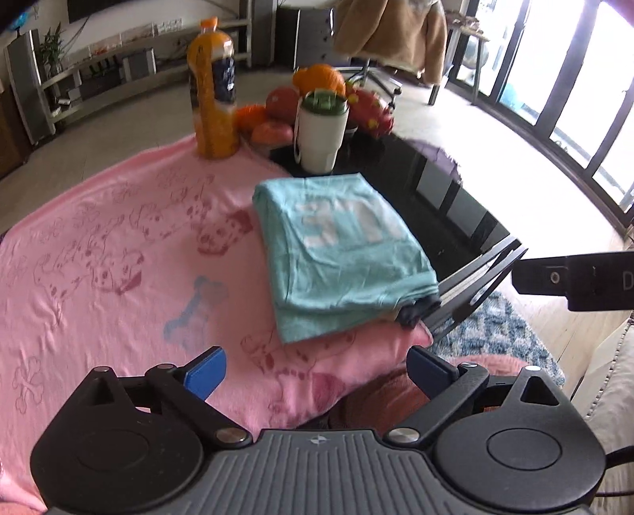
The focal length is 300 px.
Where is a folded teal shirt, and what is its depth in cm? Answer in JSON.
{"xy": [341, 254], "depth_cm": 38.8}
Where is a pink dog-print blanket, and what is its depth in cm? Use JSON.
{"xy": [103, 254], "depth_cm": 39.4}
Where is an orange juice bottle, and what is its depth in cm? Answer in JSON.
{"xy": [214, 95], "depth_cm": 43.0}
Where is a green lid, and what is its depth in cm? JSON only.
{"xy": [324, 102], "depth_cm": 44.2}
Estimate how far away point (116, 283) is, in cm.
36.7
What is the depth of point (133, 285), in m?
0.369
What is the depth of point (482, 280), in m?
0.451
